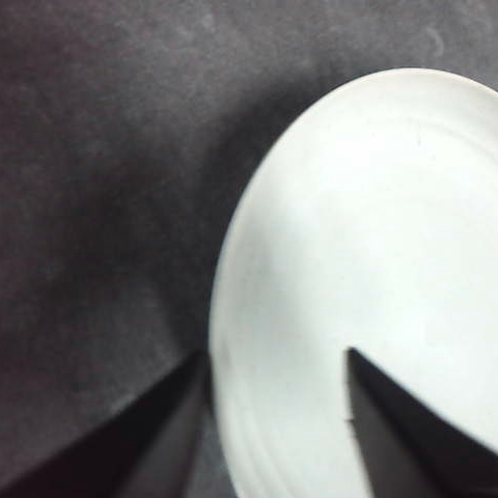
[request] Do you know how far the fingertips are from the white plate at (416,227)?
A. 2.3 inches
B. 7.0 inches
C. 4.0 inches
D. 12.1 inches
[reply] C. 4.0 inches
